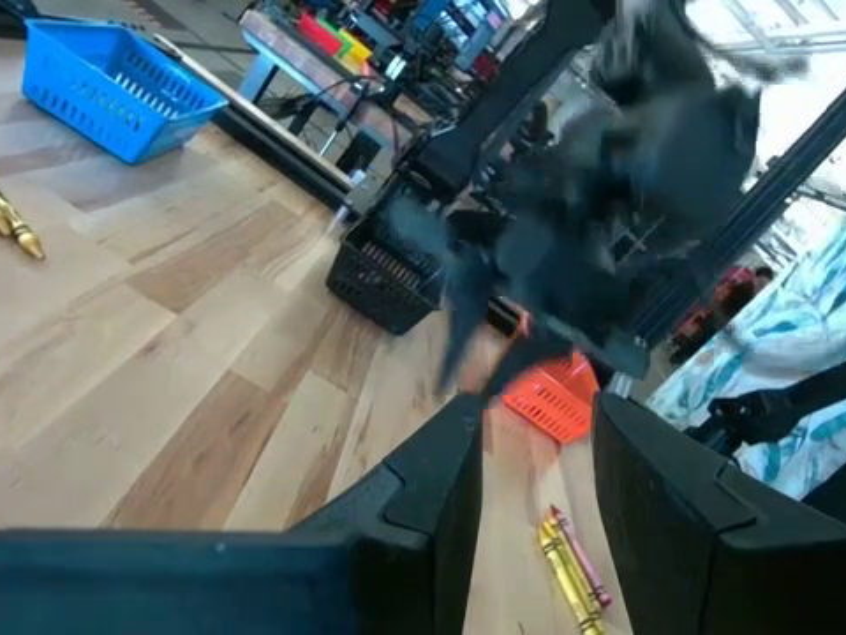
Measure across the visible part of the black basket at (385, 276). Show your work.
True size ≈ 10.1 cm
Edge pixels: (342, 244), (430, 311)
Apparent size = sqrt((430 - 342)^2 + (311 - 244)^2) = 111 px
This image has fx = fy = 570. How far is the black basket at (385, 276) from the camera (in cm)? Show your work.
Depth = focal length * true size / apparent size = 570 * 10.1 / 111 = 51.9 cm
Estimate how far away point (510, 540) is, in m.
0.425
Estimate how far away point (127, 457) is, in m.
0.269
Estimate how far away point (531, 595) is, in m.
0.391
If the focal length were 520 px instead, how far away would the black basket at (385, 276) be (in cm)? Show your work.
Depth = focal length * true size / apparent size = 520 * 10.1 / 111 = 47.3 cm
